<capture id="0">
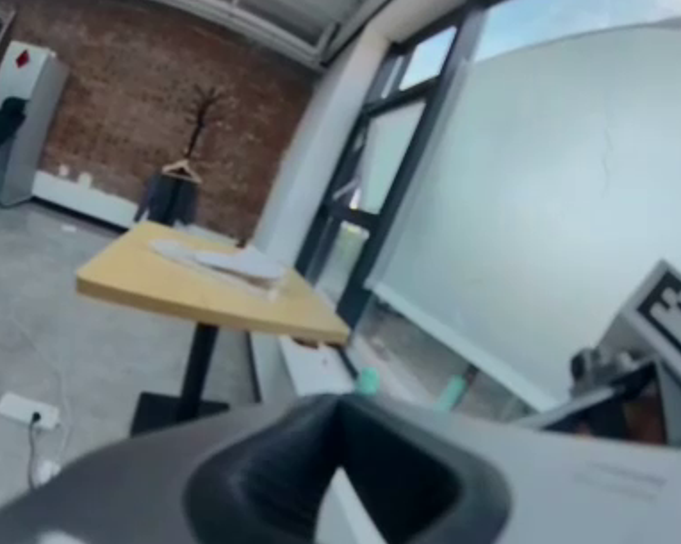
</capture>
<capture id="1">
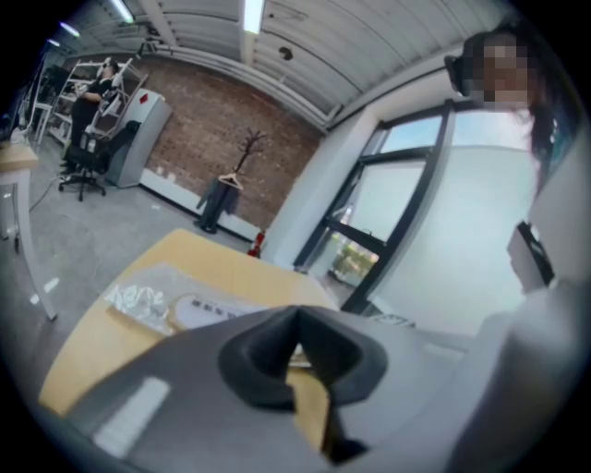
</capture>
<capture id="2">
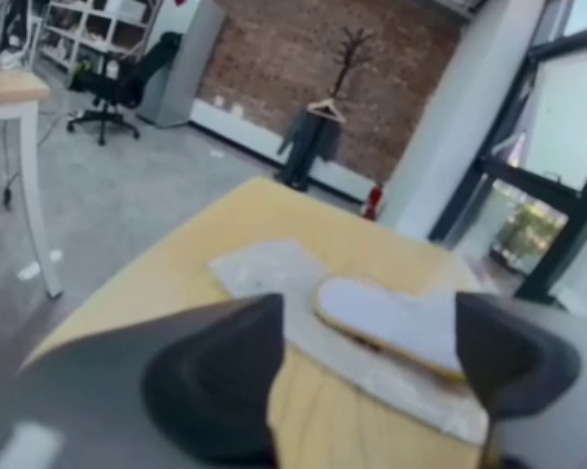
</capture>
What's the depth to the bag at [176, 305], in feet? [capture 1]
It's about 0.5 ft away.
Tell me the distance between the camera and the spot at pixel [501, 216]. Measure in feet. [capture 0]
Maybe 2.8 ft.
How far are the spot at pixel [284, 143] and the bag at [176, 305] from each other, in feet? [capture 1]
Around 8.8 ft, point to point.
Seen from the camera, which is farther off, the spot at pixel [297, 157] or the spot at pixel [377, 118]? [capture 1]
The spot at pixel [297, 157], I'd say.
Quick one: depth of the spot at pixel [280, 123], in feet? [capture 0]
It's about 9.0 ft away.
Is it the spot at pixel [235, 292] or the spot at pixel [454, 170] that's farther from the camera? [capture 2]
I'd go with the spot at pixel [454, 170].
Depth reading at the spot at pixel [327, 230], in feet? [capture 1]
Somewhere near 5.2 ft.
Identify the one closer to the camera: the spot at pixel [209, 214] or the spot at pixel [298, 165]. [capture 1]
The spot at pixel [209, 214] is nearer the lens.
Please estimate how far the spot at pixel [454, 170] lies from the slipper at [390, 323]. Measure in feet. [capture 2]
Straight line: 4.6 ft.
